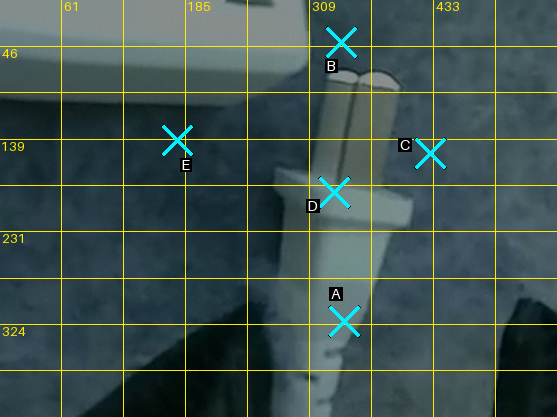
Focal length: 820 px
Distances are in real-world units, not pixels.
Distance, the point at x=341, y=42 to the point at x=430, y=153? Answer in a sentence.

It comes to 2.3 cm.

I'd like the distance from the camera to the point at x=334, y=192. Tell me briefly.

About 12.0 cm.

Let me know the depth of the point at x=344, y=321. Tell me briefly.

12.6 cm, roughly.

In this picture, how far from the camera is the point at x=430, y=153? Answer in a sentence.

That's 13.2 cm.

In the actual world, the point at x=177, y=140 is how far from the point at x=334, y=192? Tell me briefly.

approx 2.8 cm

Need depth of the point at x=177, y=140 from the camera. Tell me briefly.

Approximately 13.1 cm.

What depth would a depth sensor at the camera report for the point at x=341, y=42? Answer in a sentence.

It's roughly 13.0 cm from the lens.

